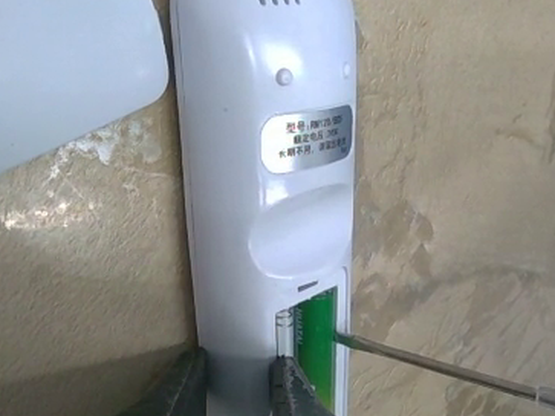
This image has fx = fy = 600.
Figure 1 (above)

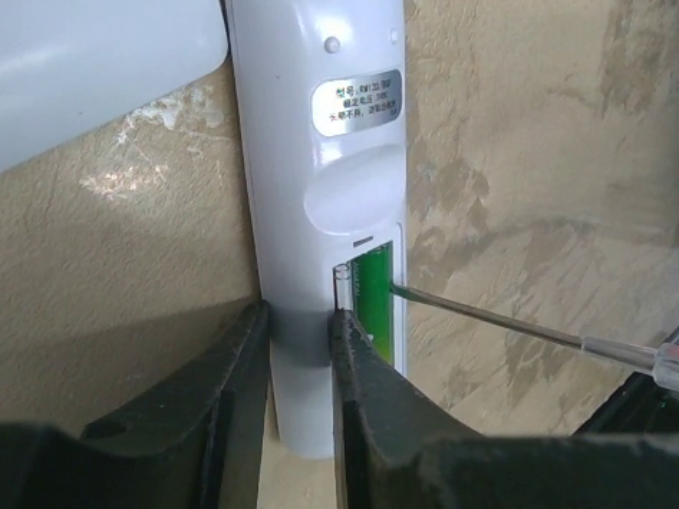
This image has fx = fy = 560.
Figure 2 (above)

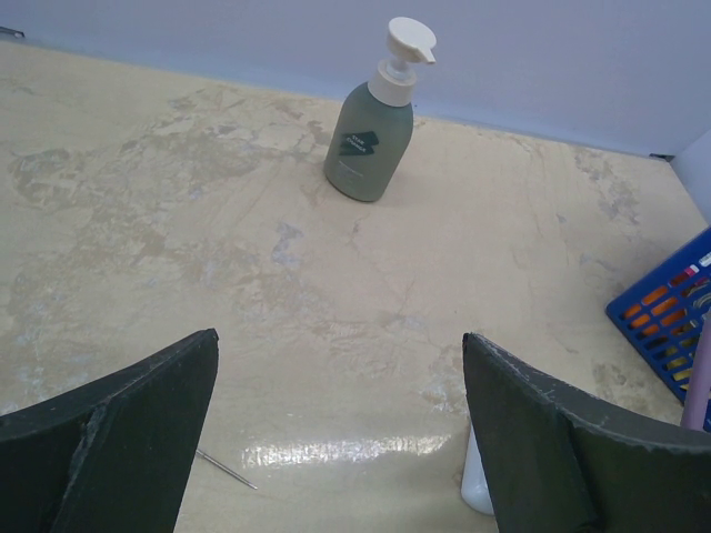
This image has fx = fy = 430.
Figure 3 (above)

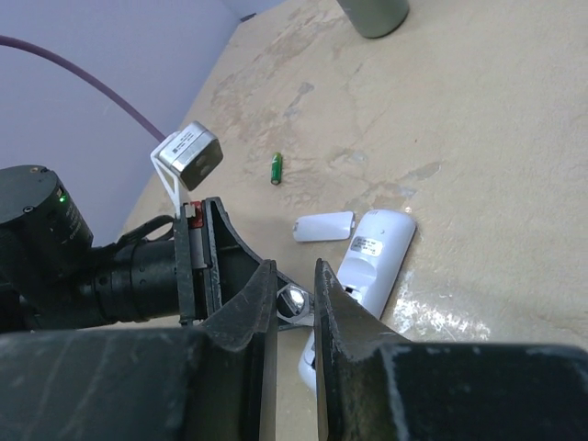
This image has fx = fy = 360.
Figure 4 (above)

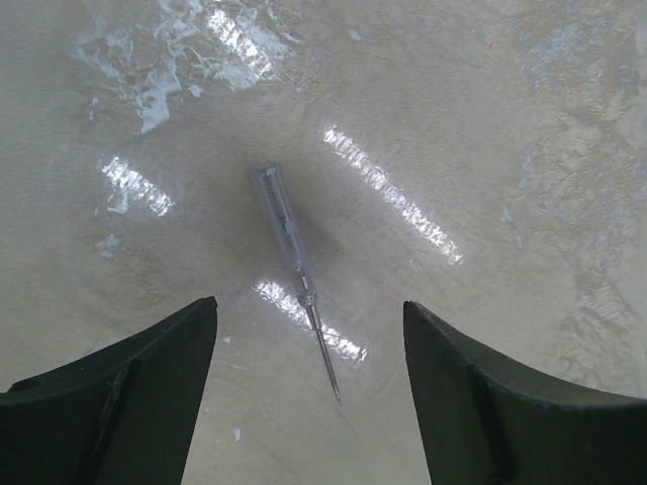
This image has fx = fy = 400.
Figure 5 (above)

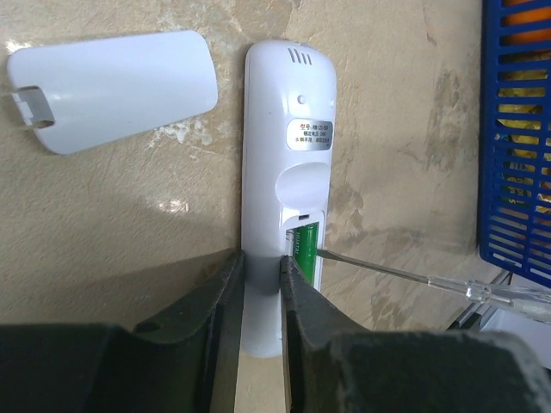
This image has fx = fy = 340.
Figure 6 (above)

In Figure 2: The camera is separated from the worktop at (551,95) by 9 inches.
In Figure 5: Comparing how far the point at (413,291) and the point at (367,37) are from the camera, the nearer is the point at (367,37).
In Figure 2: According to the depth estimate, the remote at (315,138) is 5 inches from the camera.
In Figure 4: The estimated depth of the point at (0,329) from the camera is 9 inches.
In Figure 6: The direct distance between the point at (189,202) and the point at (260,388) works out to 5 inches.
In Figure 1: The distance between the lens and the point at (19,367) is 5 inches.
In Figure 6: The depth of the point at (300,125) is 5 inches.
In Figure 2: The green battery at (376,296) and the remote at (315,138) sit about 2 inches from each other.
